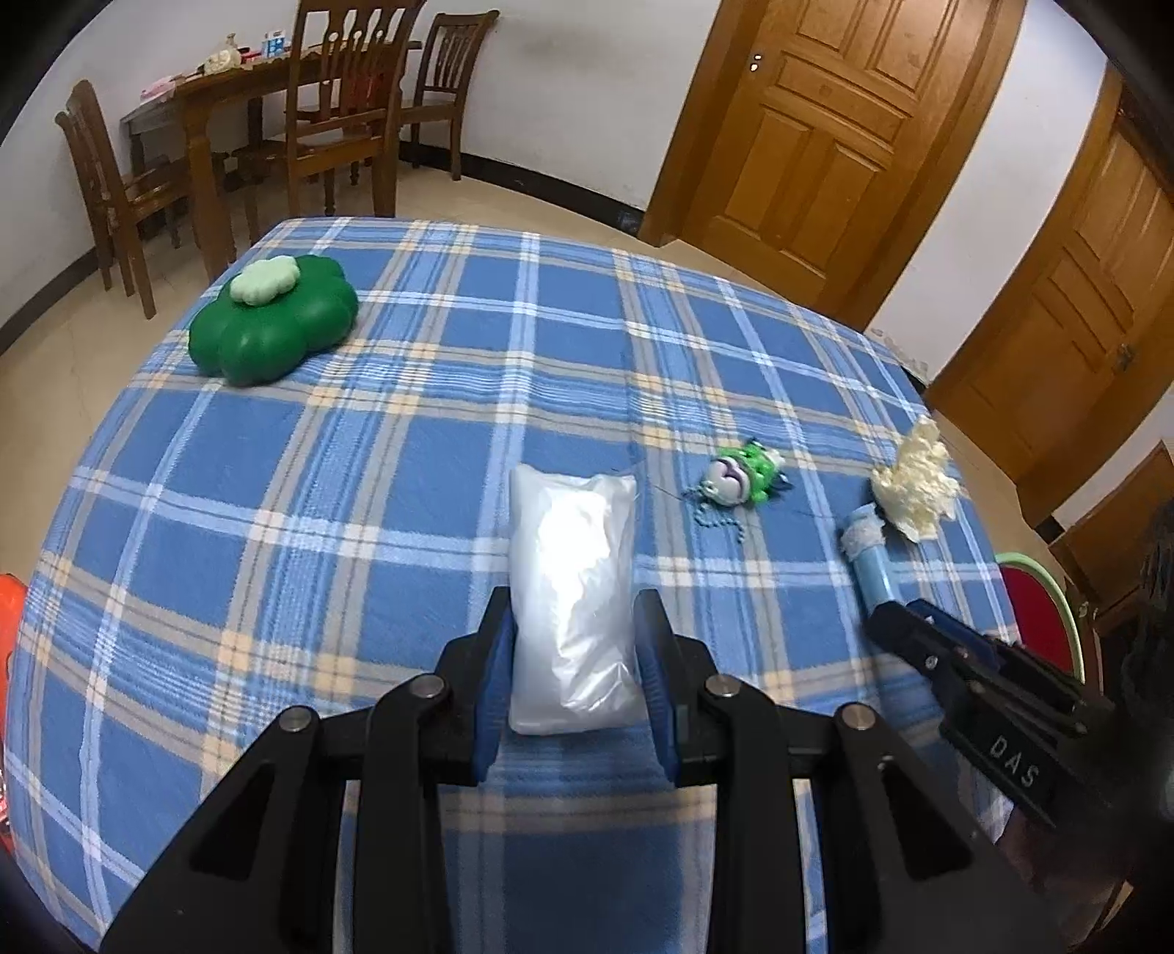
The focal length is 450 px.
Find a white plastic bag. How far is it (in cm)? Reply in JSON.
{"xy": [572, 528], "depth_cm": 11.3}
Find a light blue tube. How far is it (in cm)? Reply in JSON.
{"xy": [870, 561], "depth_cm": 17.1}
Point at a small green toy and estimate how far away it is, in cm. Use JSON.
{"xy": [307, 306], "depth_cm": 17.5}
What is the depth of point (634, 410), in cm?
20.9
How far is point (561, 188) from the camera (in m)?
1.686
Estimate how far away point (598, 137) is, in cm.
145.2
